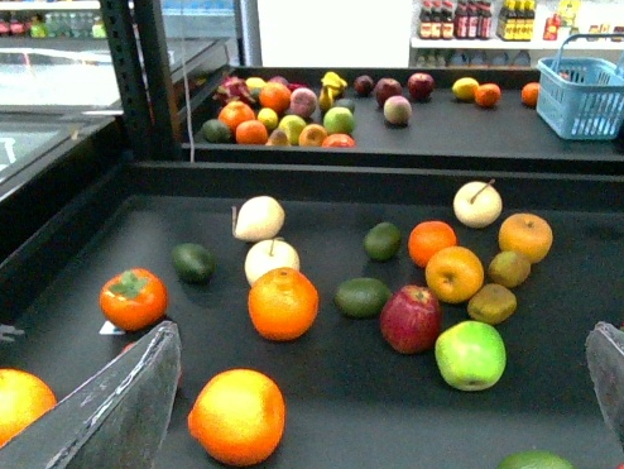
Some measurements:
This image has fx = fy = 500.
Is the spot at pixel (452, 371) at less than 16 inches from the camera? No
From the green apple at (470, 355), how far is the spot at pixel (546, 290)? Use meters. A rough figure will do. 0.28 meters
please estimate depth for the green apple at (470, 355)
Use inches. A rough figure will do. 23 inches
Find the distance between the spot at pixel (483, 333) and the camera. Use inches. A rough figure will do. 23 inches
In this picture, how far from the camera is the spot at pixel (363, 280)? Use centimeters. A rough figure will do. 75 centimeters
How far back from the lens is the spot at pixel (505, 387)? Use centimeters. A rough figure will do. 62 centimeters
